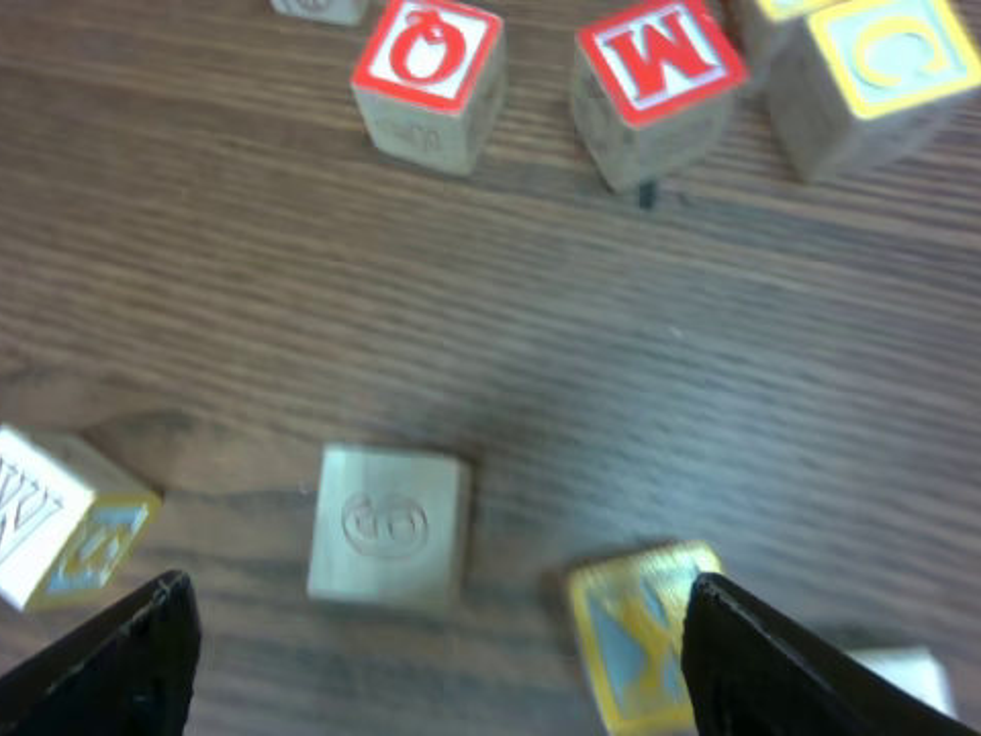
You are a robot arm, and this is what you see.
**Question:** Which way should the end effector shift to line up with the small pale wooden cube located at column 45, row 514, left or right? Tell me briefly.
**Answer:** Easy: left.

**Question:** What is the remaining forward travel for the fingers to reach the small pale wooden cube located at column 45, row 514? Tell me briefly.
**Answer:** Around 46 mm forward.

